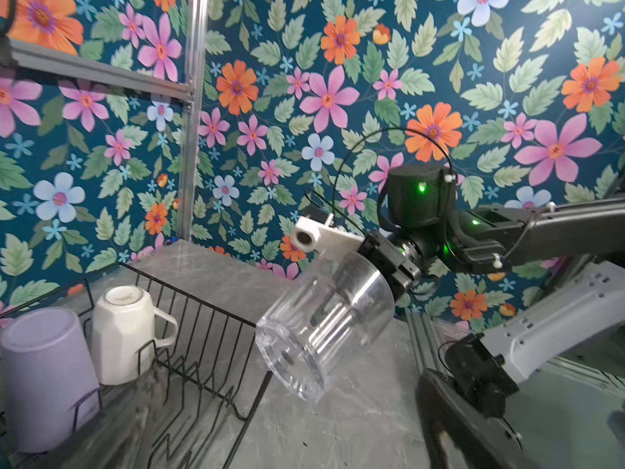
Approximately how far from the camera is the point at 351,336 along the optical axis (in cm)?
18.7

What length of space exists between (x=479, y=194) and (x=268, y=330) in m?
0.661

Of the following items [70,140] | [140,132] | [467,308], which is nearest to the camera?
[70,140]

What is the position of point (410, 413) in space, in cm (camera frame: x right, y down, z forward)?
(17.2, 29.9, 48.1)

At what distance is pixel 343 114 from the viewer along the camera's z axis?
0.668 metres

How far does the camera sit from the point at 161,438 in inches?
12.88

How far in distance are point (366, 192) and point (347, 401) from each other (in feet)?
1.510

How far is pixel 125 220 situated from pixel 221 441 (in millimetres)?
519

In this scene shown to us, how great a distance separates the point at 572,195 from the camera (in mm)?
635

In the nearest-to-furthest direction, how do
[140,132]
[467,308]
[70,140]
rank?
[70,140], [140,132], [467,308]

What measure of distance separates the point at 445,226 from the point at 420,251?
3.7cm

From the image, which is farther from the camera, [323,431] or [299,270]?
[299,270]

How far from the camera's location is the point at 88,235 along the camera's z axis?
519 mm

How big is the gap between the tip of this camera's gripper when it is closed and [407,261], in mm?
201

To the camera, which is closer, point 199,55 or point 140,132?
point 140,132

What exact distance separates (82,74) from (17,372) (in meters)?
0.423

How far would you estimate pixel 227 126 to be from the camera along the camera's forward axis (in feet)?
2.377

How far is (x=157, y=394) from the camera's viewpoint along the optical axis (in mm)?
86

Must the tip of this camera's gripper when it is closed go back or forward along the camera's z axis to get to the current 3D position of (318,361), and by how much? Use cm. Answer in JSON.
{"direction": "forward", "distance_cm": 7.8}

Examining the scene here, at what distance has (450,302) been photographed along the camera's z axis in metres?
0.759

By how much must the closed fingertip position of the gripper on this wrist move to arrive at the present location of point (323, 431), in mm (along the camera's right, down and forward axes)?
(25, 233, 312)

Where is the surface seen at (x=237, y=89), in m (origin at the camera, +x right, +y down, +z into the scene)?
(-0.204, -0.363, 0.691)

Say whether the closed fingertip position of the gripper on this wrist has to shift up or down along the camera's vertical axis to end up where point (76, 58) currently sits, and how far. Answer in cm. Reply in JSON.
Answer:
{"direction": "up", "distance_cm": 31.4}

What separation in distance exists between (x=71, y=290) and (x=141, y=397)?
2.060ft

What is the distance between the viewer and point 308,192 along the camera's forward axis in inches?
29.20

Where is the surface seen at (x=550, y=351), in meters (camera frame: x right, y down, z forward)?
(0.328, 0.152, 0.392)

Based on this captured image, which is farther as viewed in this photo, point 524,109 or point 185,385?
point 524,109
